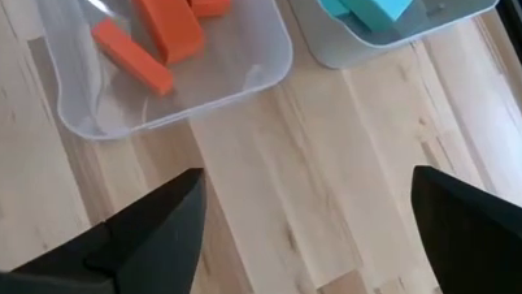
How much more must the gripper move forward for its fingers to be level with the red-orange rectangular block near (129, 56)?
Only counting the approach direction, the red-orange rectangular block near (129, 56) is forward of the fingertip plane by 18.5 centimetres.
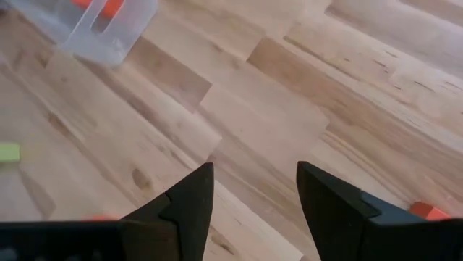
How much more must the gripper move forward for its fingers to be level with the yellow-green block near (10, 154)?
Only counting the approach direction, the yellow-green block near (10, 154) is forward of the fingertip plane by 22.7 centimetres.
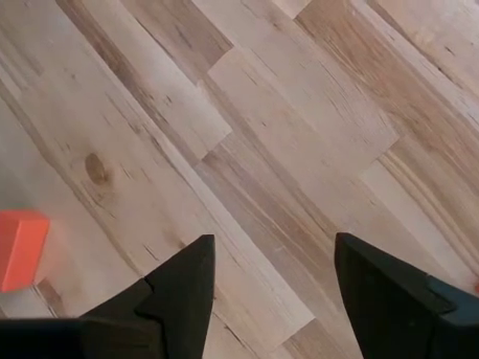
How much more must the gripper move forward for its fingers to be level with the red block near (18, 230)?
Only counting the approach direction, the red block near (18, 230) is forward of the fingertip plane by 14.5 centimetres.
